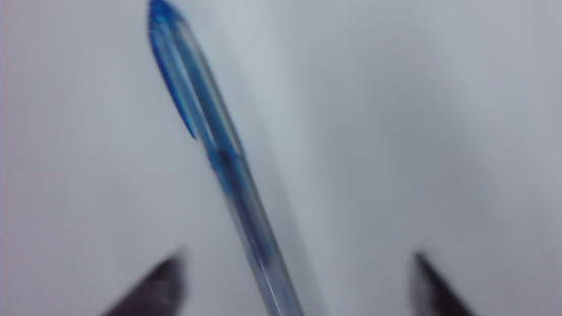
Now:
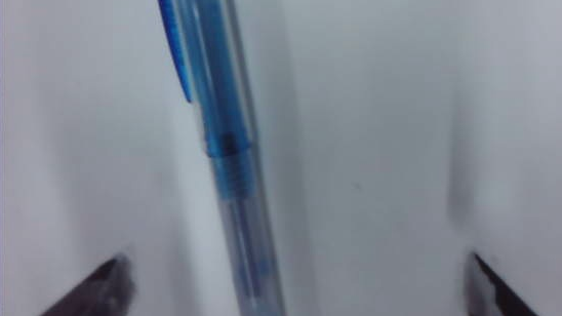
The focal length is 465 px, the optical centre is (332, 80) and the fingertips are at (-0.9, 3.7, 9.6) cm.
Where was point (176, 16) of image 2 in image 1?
[175, 83]
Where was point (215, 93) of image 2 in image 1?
[209, 127]
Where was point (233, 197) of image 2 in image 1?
[235, 195]
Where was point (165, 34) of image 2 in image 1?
[171, 96]
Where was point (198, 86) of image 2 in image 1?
[197, 125]
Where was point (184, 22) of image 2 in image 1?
[180, 85]
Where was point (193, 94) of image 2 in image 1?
[195, 132]
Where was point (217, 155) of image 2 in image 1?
[218, 167]
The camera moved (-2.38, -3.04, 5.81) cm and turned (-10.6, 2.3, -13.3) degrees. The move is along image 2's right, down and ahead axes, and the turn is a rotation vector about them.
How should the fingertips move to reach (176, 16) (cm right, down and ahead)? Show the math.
Same point in image 1: (175, 83)
Lens distortion: small
With the camera's turn undone = (175, 83) rotated by (10.6, -2.3, 13.3) degrees = (164, -44)
Shift in y = -44 - 16 = -60 px
Pixels from centre = -44 - 80 = -124 px
Depth = (focal length * move down - pixels from centre * move ahead) / shift = (465 * (-3.04) - (-124) * 5.81) / (-60) = (-1413.6 - (-720.44)) / (-60) = -693.16 / (-60) = 11.6 cm
Right of the camera = (x - centre x) * depth / focal length = (176 - 332) * 11.6 / 465 = -3.9 cm
Down from the camera = (y - centre y) * depth / focal length = (16 - 80) * 11.6 / 465 = -1.6 cm
Offset = (right, down, depth) - fingertips = (-3.9, -1.6, 11.6) - (-0.9, 3.7, 9.6) = (-3.0, -5.3, 2.0) cm
Is that point where the fingertips would close? no
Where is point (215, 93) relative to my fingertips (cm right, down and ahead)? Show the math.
Same point in image 1: (209, 127)
Lens distortion: small
With the camera's turn undone = (209, 127) rotated by (10.6, -2.3, 13.3) degrees = (191, 9)
Shift in y = 9 - 93 = -84 px
Pixels from centre = 9 - 80 = -71 px
Depth = (focal length * move down - pixels from centre * move ahead) / shift = (465 * (-3.04) - (-71) * 5.81) / (-84) = (-1413.6 - (-412.51)) / (-84) = -1001.09 / (-84) = 11.9 cm
Right of the camera = (x - centre x) * depth / focal length = (215 - 332) * 11.9 / 465 = -3.0 cm
Down from the camera = (y - centre y) * depth / focal length = (93 - 80) * 11.9 / 465 = 0.3 cm
Offset = (right, down, depth) - fingertips = (-3.0, 0.3, 11.9) - (-0.9, 3.7, 9.6) = (-2.1, -3.4, 2.3) cm
Is that point where the fingertips would close? no
